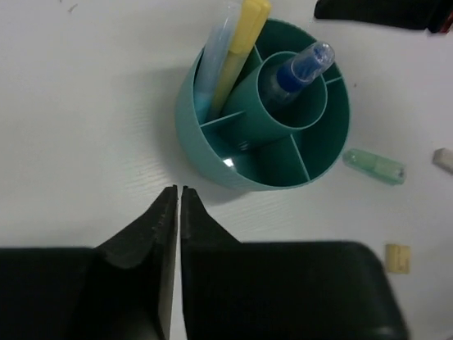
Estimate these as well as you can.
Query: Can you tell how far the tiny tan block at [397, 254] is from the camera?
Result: 14.7 in.
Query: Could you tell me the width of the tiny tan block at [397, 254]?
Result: 1.1 in.
